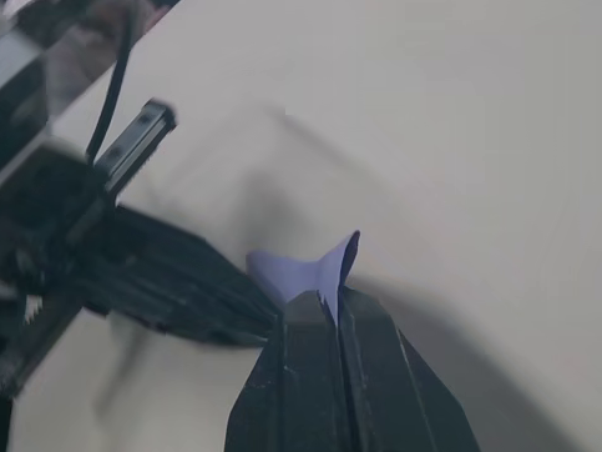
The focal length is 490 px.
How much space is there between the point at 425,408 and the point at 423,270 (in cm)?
7.9

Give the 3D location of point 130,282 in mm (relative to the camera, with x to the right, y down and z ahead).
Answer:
(-55, 18, 154)

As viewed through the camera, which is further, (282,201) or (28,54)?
(282,201)

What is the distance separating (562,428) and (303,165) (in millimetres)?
142

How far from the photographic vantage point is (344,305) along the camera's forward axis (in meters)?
0.08

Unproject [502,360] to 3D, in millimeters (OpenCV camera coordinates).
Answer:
(46, 31, 111)

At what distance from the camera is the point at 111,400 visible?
0.18 m

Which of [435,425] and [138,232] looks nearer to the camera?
[435,425]

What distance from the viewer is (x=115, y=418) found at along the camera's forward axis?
177 mm

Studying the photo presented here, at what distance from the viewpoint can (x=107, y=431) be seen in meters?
0.17

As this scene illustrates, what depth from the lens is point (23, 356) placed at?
157 mm

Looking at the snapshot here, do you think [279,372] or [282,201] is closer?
[279,372]

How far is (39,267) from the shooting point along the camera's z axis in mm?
156

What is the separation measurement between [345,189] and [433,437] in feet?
0.43

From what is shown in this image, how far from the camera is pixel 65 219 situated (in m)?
0.15

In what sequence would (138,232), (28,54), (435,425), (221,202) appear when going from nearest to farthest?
(435,425) < (28,54) < (138,232) < (221,202)

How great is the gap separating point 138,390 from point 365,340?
0.13 metres

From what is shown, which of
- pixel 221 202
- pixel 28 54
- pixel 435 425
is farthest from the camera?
pixel 221 202

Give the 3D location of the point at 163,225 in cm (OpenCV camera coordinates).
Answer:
(-4.7, 0.0, 16.6)

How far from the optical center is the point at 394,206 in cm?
16.2

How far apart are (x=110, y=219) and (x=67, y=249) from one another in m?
0.02

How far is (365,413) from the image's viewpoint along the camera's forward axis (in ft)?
0.20
